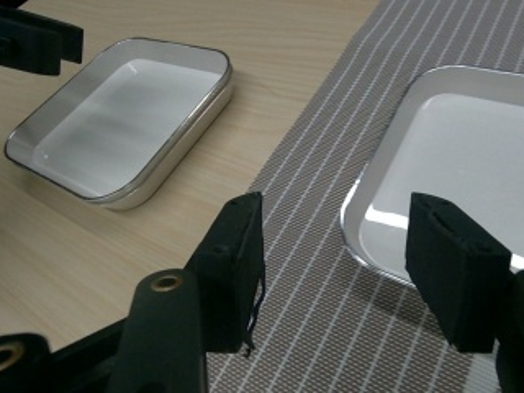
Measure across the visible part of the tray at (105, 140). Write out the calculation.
Real size ≈ 15.3 cm
Opposite edges: (59, 185), (197, 47)
Size in the image = sqrt((197 - 59)^2 + (185 - 47)^2) = 195 px
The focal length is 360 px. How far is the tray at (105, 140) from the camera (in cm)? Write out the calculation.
Distance from the camera = focal length * real size / size in the image = 360 * 15.3 / 195 = 28.2 cm
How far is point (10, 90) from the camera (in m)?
0.371
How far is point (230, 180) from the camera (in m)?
0.242
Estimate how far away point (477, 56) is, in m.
0.254
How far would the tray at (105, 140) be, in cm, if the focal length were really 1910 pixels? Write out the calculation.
Distance from the camera = focal length * real size / size in the image = 1910 * 15.3 / 195 = 149.9 cm
